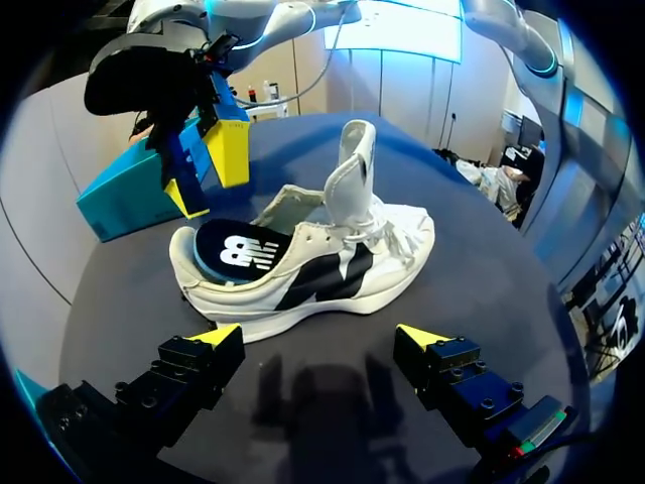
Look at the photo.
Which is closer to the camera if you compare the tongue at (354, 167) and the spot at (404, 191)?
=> tongue at (354, 167)
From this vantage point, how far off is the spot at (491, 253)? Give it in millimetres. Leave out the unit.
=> 261
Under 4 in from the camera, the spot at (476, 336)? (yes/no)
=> no
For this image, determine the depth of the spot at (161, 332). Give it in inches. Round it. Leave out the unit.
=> 8
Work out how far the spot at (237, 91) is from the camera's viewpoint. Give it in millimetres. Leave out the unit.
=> 1664
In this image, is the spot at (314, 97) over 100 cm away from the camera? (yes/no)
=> yes
